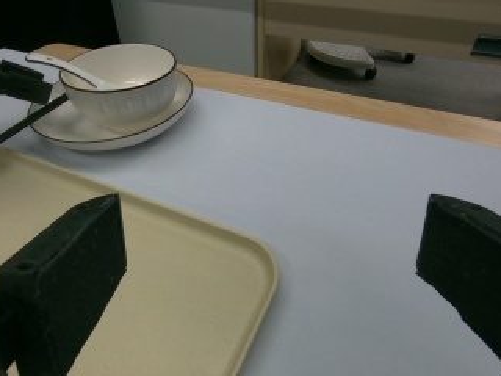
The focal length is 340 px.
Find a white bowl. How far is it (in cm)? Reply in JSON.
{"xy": [133, 66], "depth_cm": 38.4}
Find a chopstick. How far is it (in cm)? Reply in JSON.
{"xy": [57, 102], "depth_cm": 36.4}
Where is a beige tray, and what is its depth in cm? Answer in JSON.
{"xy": [177, 326], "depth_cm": 21.3}
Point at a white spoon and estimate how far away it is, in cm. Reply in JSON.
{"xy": [39, 58], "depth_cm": 32.8}
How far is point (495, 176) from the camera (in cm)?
30.7
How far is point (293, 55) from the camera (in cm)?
187.2
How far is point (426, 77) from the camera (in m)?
1.744
